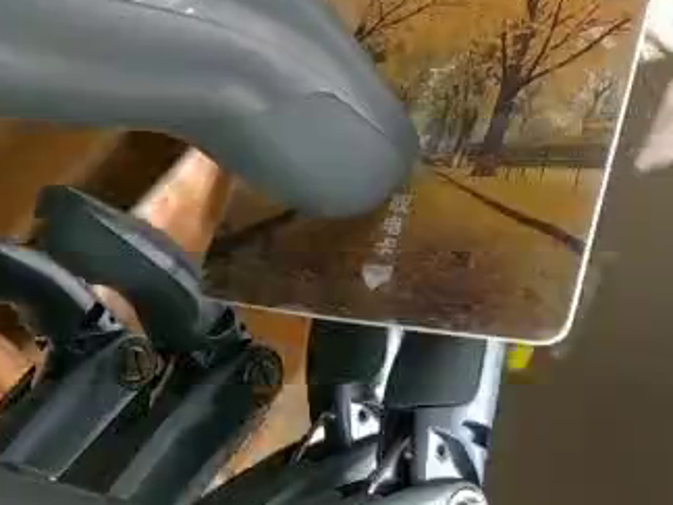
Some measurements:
Question: Tell me the distance from the viewpoint to the spot at pixel column 667, row 479.
Answer: 306 mm

Question: How far does the spot at pixel column 607, row 462 lie from the point of view of this shot?
Answer: 331 mm

Question: depth from camera for the spot at pixel column 663, row 204
Answer: 408 mm

Question: How far from the camera would you say the spot at pixel column 669, row 204 is?
Answer: 404 mm

Question: Range to the spot at pixel column 644, row 275?
Answer: 387 mm

Question: Depth to the spot at pixel column 570, row 435, please.
Answer: 356 mm

